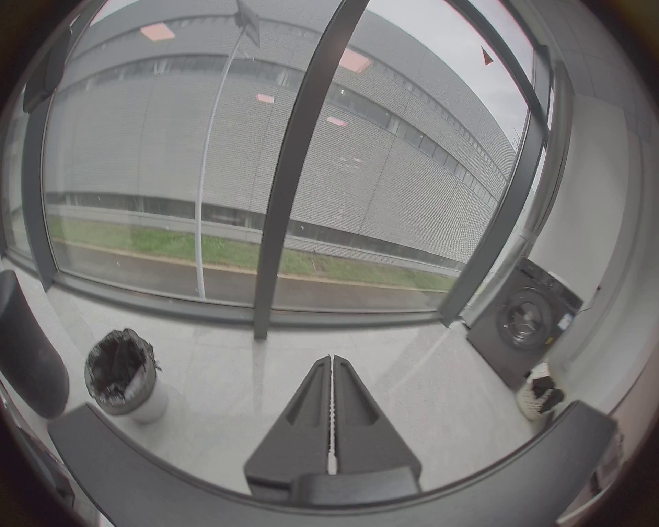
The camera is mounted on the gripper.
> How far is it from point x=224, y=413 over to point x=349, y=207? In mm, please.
936 millimetres.
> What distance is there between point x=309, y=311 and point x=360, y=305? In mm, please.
328 millimetres.
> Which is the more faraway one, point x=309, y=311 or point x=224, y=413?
Point x=309, y=311.
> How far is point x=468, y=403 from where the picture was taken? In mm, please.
707 millimetres.
